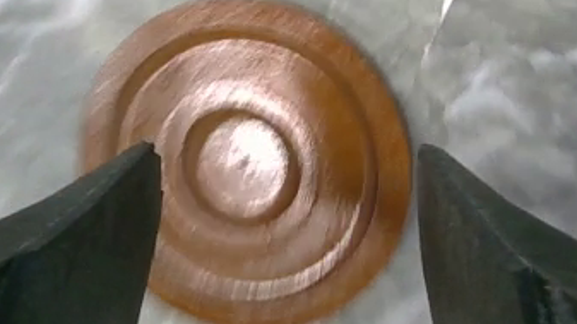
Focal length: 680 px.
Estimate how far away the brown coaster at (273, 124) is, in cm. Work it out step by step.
True size ≈ 10.8 cm
Opposite edges: (170, 11), (336, 309)
Apparent size = √((336 - 170)² + (309 - 11)²) = 341 px
Distance = focal length × true size / apparent size = 680 × 10.8 / 341 = 21.5 cm
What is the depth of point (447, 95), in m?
0.205
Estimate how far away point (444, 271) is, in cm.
11.7
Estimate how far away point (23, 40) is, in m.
0.239
